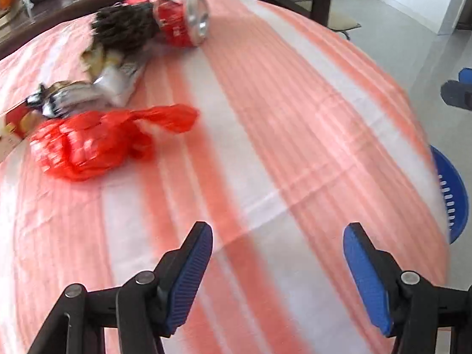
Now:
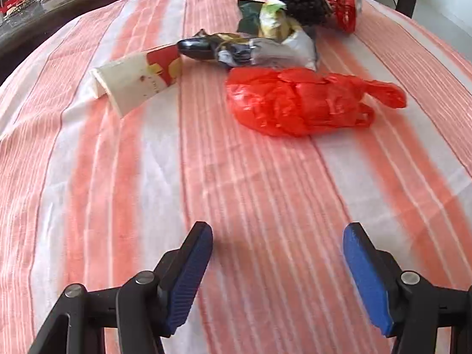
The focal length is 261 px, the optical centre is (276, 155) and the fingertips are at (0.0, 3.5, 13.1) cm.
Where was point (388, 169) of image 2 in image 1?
[161, 204]
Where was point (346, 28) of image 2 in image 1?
[185, 43]
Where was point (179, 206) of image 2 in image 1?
[12, 246]
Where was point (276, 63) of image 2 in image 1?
[82, 108]
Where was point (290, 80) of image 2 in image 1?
[67, 129]
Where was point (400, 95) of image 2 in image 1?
[175, 119]
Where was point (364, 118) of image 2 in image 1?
[144, 151]
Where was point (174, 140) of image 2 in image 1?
[16, 190]
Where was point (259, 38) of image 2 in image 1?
[73, 84]
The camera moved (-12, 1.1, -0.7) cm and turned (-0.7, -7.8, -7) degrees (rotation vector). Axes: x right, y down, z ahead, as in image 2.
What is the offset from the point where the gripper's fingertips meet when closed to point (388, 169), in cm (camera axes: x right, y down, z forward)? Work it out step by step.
Same point in image 1: (161, 204)
Lens distortion: too large to triangulate
Depth ≈ 15.3 cm
Right of the camera ≈ 7.0 cm
Down from the camera ≈ 0.9 cm
Offset = (right, down, depth) − fingertips = (7.0, 0.9, 15.3) − (0.0, 3.5, 13.1) = (7.0, -2.6, 2.2) cm
If I closed now, would that point be between the fingertips? no
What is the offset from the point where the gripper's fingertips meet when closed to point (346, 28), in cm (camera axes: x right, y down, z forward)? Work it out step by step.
Same point in image 1: (185, 43)
Lens distortion: too large to triangulate
Depth ≈ 23.7 cm
Right of the camera ≈ 7.1 cm
Down from the camera ≈ -13.0 cm
Offset = (right, down, depth) − fingertips = (7.1, -13.0, 23.7) − (0.0, 3.5, 13.1) = (7.1, -16.5, 10.6) cm
If I closed now, would that point be between the fingertips? no
